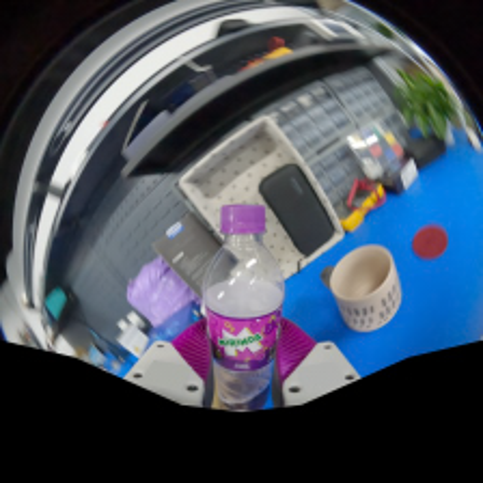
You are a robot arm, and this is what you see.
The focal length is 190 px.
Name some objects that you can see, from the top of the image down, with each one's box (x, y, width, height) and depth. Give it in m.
1. white plastic basket: [179, 116, 166, 162]; 0.452 m
2. black rectangular case: [259, 164, 75, 93]; 0.394 m
3. red and yellow tool: [341, 179, 45, 54]; 0.393 m
4. dark gray box: [153, 213, 67, 85]; 0.468 m
5. beige mug: [321, 246, 80, 86]; 0.247 m
6. purple plastic bag: [127, 257, 74, 71]; 0.492 m

